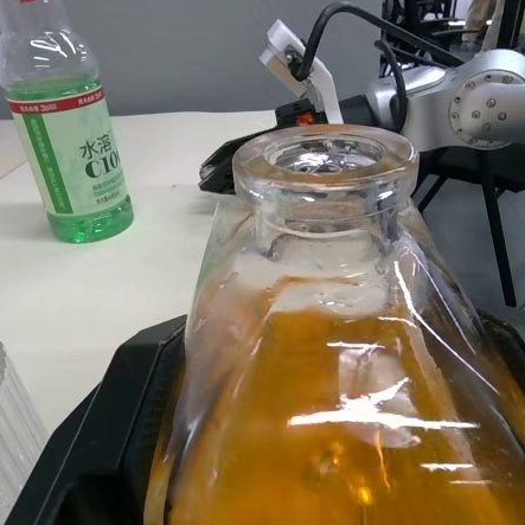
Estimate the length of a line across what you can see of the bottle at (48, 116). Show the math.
Physical size ~ 6.1 cm
Opposite edges: (17, 127), (103, 97)
Size in pixels = sqrt((103 - 17)**2 + (127 - 97)**2) = 91 px
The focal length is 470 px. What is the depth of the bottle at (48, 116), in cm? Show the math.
Distance from the camera = focal length * physical size / size in pixels = 470 * 6.1 / 91 = 31.5 cm
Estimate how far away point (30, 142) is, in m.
0.316
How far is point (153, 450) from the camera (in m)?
0.066
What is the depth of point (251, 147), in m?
0.096
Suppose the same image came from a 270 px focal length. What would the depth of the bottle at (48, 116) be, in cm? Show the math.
Distance from the camera = focal length * physical size / size in pixels = 270 * 6.1 / 91 = 18.1 cm
